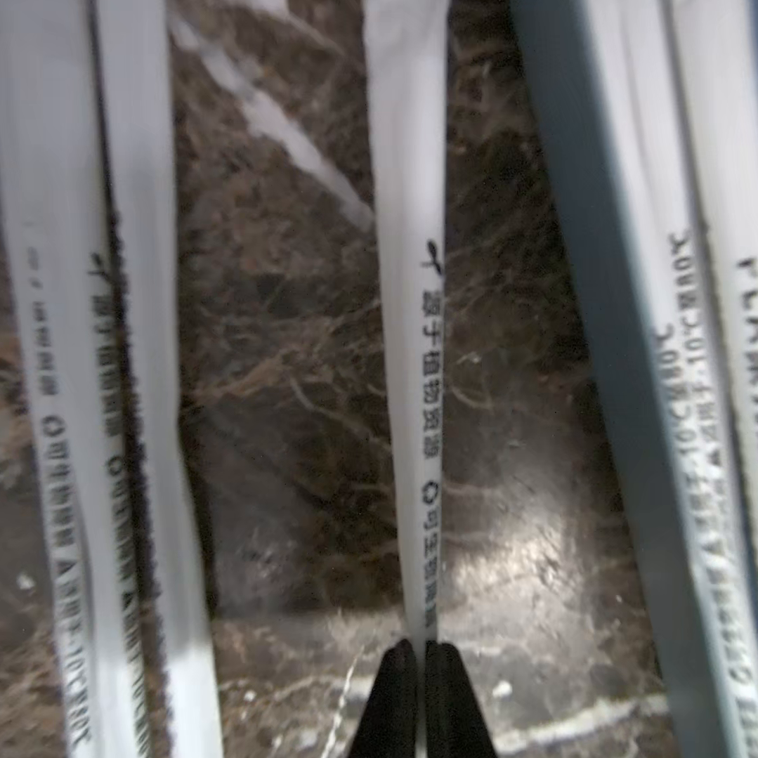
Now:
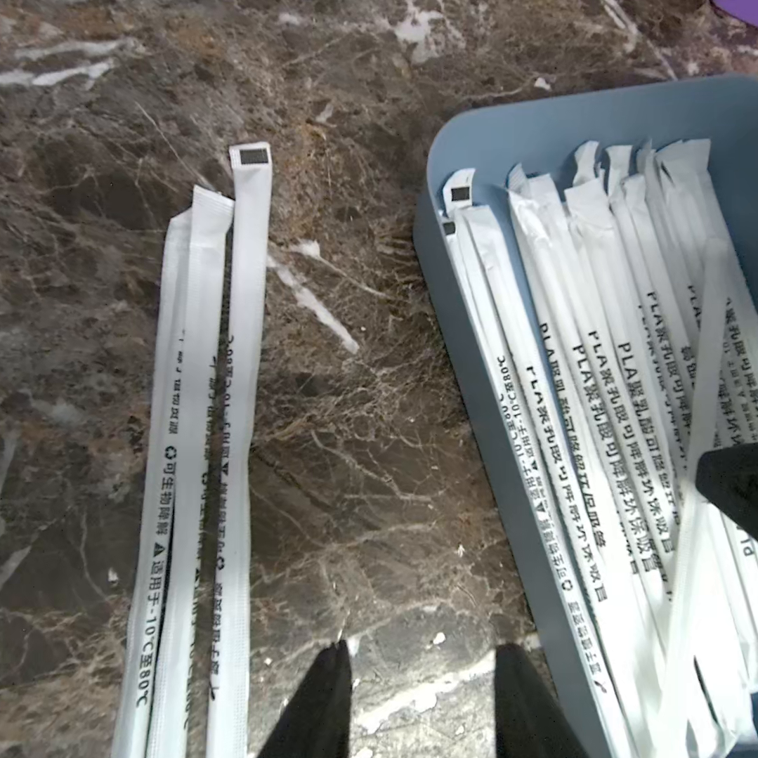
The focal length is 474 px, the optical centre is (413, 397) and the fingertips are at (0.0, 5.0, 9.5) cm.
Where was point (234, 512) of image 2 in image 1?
[165, 517]
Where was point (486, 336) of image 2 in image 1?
[651, 185]
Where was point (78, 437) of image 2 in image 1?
out of view
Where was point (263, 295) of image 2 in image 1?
[172, 125]
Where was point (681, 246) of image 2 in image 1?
out of view
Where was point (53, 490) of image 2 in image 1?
out of view
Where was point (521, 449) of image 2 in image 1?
[692, 434]
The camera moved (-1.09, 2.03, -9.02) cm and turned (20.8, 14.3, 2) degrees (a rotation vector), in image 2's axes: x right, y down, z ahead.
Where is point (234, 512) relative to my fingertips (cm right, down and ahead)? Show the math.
Same point in image 1: (165, 517)
Lens distortion: small
With the camera's turn undone = (165, 517) rotated by (-20.8, -14.3, -2) degrees = (-85, 802)
Shift in x = -85 - 234 = -319 px
Pixels from centre = -85 - 413 = -498 px
Depth = (focal length · move right - pixels from centre · move ahead) / shift = (474 · (-1.09) - (-498) · (-9.02)) / (-319) = (-516.66 - 4491.96) / (-319) = -5008.62 / (-319) = 15.7 cm
Right of the camera ≈ -5.9 cm
Down from the camera ≈ 3.6 cm
Offset = (right, down, depth) - fingertips = (-5.9, 3.6, 15.7) - (0.0, 5.0, 9.5) = (-5.9, -1.4, 6.2) cm
Between the fingers? no
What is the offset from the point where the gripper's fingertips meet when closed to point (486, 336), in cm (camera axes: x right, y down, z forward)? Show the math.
Same point in image 1: (651, 185)
Lens distortion: small
With the camera's turn undone = (651, 185) rotated by (-20.8, -14.3, -2) degrees = (499, 374)
Shift in y = 374 - 336 = 38 px
Pixels from centre = 374 - 397 = -23 px
Depth = (focal length · move down - pixels from centre · move ahead) / shift = (474 · 2.03 - (-23) · (-9.02)) / 38 = (962.22 - 207.46) / 38 = 754.76 / 38 = 19.9 cm
Right of the camera ≈ 3.1 cm
Down from the camera ≈ -2.4 cm
Offset = (right, down, depth) - fingertips = (3.1, -2.4, 19.9) - (0.0, 5.0, 9.5) = (3.1, -7.4, 10.4) cm
Between the fingers? no
